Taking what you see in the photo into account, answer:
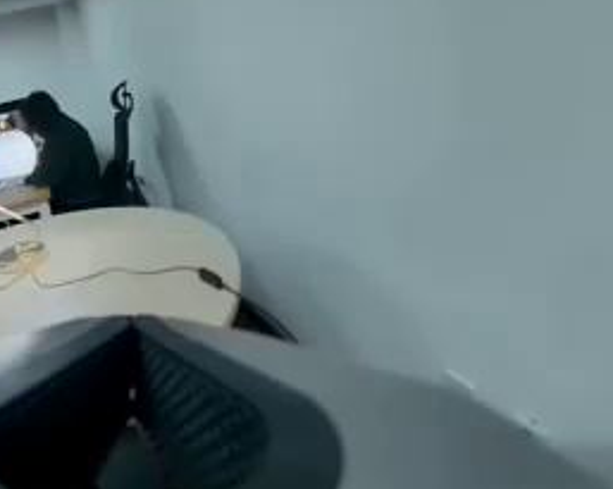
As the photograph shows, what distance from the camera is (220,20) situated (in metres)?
1.052

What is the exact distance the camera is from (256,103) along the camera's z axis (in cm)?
110.0

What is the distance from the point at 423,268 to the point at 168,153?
5.014ft

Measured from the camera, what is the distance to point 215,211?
5.308 feet

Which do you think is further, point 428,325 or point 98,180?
point 98,180

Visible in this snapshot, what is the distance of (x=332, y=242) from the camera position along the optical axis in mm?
1074

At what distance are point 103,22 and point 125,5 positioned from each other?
0.668 meters

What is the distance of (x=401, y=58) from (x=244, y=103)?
617 mm

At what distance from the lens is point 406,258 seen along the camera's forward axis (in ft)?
2.922

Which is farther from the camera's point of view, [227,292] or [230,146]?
[230,146]

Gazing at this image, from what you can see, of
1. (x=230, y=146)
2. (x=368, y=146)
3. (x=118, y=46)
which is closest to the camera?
(x=368, y=146)

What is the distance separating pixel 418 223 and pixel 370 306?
0.962ft

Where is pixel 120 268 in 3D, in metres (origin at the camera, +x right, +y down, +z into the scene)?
(-0.394, 0.069, 0.729)

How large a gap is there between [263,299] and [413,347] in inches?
28.24

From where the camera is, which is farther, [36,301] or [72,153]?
[72,153]

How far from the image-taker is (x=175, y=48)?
136.6 cm

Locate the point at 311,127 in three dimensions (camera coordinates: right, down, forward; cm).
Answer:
(2.5, -30.3, 96.2)

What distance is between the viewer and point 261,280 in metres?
1.495

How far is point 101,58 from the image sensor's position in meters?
2.382

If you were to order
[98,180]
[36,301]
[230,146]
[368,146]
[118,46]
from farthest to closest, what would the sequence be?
[118,46] > [98,180] > [230,146] > [368,146] > [36,301]

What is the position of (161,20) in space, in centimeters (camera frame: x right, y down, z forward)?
(-59.8, -103.4, 135.6)

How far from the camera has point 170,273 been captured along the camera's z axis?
2.350 ft

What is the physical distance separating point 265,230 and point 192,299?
2.326 feet
